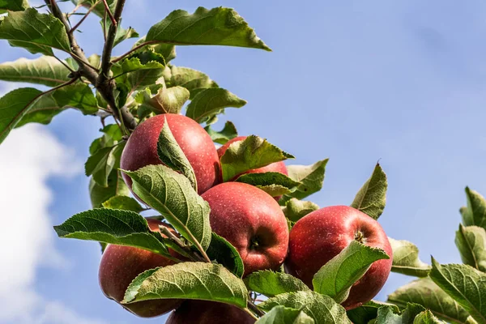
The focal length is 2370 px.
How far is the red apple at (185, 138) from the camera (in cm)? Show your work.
Opposite edges: (124, 145), (221, 176)
Real size ≈ 6.8 cm
Size in pixels = √((221 − 124)² + (176 − 145)²) = 102 px
Depth = focal length × real size / size in pixels = 2370 × 6.8 / 102 = 158.0 cm
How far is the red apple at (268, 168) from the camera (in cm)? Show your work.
Opposite edges: (217, 149), (287, 175)
Real size ≈ 5.2 cm
Size in pixels = √((287 − 217)² + (175 − 149)²) = 75 px
Depth = focal length × real size / size in pixels = 2370 × 5.2 / 75 = 164.3 cm
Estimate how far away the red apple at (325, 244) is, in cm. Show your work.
Opposite edges: (293, 225), (387, 280)
Real size ≈ 7.1 cm
Size in pixels = √((387 − 293)² + (280 − 225)²) = 109 px
Depth = focal length × real size / size in pixels = 2370 × 7.1 / 109 = 154.4 cm
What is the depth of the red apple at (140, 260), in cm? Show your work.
Opposite edges: (147, 219), (147, 318)
Real size ≈ 6.5 cm
Size in pixels = 318 − 219 = 99 px
Depth = focal length × real size / size in pixels = 2370 × 6.5 / 99 = 155.6 cm
